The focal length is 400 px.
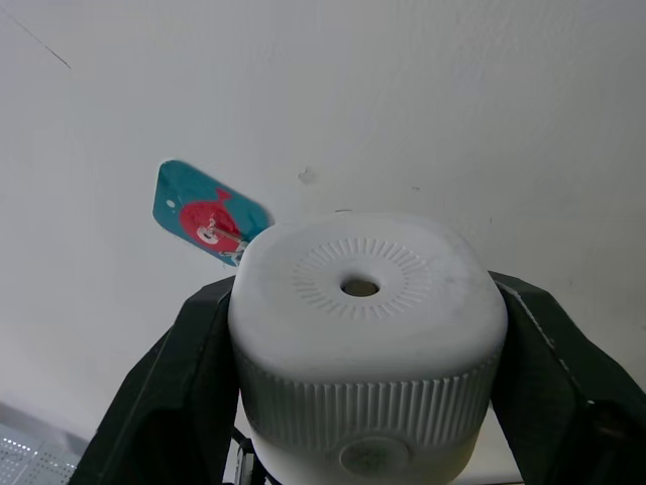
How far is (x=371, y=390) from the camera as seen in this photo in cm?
6.4

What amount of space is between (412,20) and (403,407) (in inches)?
7.22

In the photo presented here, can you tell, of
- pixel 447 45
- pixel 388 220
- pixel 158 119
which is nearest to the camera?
pixel 388 220

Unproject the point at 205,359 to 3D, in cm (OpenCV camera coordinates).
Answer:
(-1.9, 1.9, 6.5)

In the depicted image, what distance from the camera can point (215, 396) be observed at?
2.71 inches

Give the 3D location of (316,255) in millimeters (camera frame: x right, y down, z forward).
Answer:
(-1, 3, 89)

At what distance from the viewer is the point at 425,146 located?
0.220 metres

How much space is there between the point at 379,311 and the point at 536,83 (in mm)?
172

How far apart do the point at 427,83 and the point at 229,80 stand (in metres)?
0.113

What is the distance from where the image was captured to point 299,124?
0.235 meters

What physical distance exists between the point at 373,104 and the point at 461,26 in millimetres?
56

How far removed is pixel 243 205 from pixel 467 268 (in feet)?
0.739

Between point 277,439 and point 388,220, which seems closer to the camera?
point 277,439

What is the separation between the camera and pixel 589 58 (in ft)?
0.575

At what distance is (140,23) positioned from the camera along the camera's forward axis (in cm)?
22.8

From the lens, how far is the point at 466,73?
193mm

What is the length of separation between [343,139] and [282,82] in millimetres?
48

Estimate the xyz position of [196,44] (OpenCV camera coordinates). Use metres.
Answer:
(-0.072, -0.114, 0.223)

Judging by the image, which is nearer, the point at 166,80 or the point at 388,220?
the point at 388,220

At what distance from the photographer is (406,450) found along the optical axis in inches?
2.80

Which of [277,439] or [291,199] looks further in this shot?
[291,199]

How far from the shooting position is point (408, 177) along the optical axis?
234mm

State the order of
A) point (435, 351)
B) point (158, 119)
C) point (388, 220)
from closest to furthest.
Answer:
point (435, 351) → point (388, 220) → point (158, 119)
